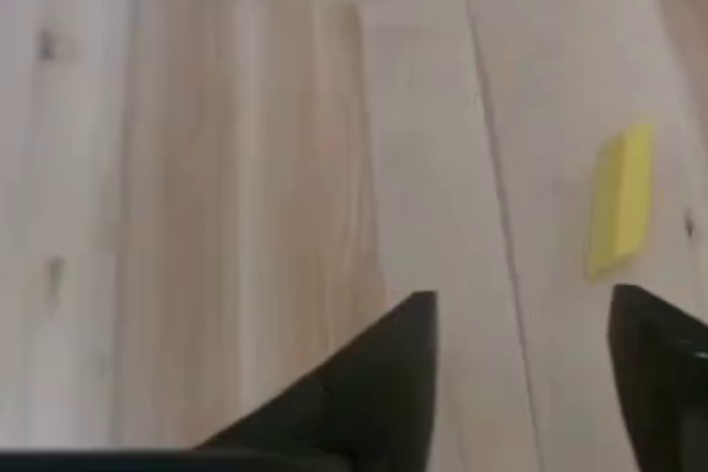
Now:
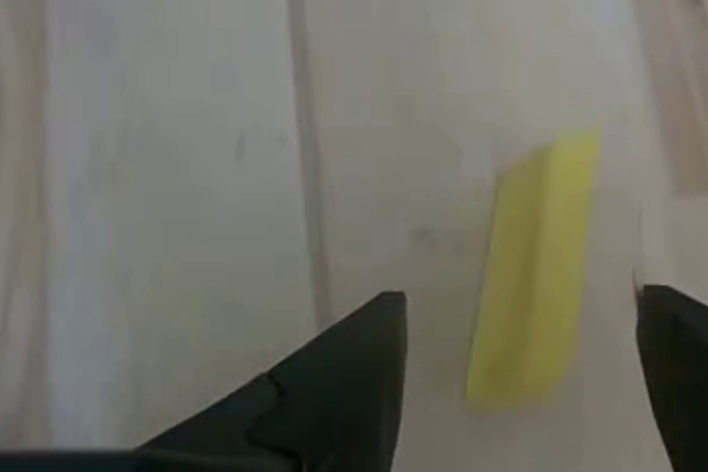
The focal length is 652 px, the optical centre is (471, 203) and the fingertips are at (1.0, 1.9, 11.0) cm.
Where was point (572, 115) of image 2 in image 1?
[640, 117]
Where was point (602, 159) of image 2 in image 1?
[661, 144]
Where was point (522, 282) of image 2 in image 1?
[616, 209]
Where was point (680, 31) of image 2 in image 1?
out of view
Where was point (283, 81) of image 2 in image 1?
[478, 105]
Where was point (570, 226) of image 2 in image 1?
[643, 180]
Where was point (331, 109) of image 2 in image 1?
[504, 118]
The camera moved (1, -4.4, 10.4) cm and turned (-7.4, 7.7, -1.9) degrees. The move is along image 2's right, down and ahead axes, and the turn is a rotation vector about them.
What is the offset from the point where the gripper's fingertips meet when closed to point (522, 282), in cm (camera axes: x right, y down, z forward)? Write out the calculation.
In image 1: (616, 209)
Lens distortion: small
Without the rotation = (616, 209) rotated by (7.4, -7.7, 1.9) degrees = (528, 128)
Disparity in y = 128 − 282 = -154 px
Pixels from centre = 128 − 203 = -75 px
Depth = (focal length × move down − pixels from centre × move ahead) / disparity = (652 × (-4.4) − (-75) × 10.4) / (-154) = (-2868.8 − (-780)) / (-154) = -2088.8 / (-154) = 13.6 cm
Right of the camera = (x − centre x) × depth / focal length = (522 − 471) × 13.6 / 652 = 1.1 cm
Down from the camera = (y − centre y) × depth / focal length = (282 − 203) × 13.6 / 652 = 1.6 cm
From the fingertips = (right, down, depth) − fingertips = (1.1, 1.6, 13.6) − (1.0, 1.9, 11.0) = (0.1, -0.3, 2.6) cm
Would closing now pinch that exact spot? no
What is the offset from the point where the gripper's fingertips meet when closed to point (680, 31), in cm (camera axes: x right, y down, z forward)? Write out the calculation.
In image 1: out of view, so can't triangulate
Estimated depth ≈ 18.6 cm
Right of the camera = (x − centre x) × depth / focal length = (680 − 471) × 18.6 / 652 = 6.0 cm
Down from the camera = (y − centre y) × depth / focal length = (31 − 203) × 18.6 / 652 = -4.9 cm
From the fingertips = (right, down, depth) − fingertips = (6.0, -4.9, 18.6) − (1.0, 1.9, 11.0) = (5.0, -6.8, 7.6) cm
Would closing now pinch that exact spot? no
